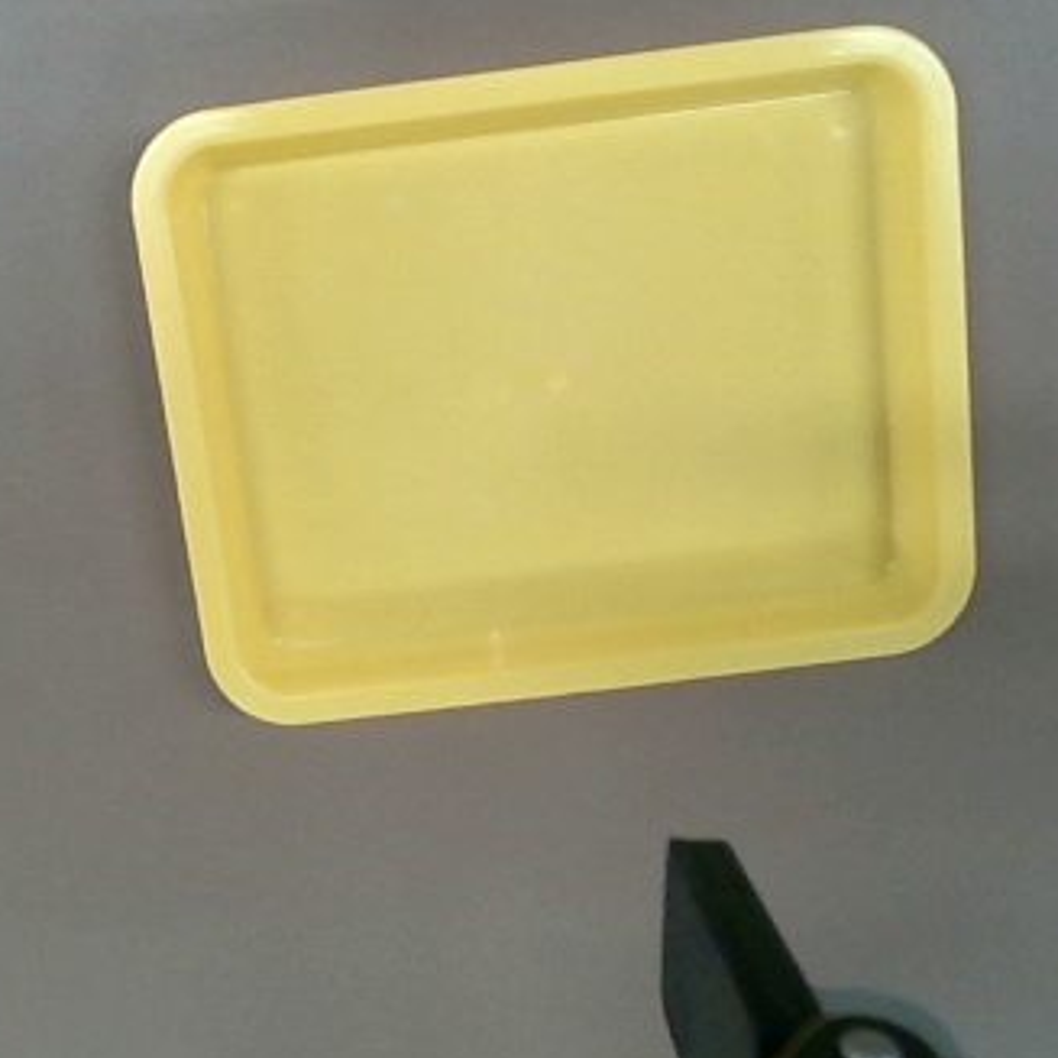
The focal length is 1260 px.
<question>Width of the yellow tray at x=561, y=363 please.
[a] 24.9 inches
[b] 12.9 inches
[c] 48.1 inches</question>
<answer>[b] 12.9 inches</answer>
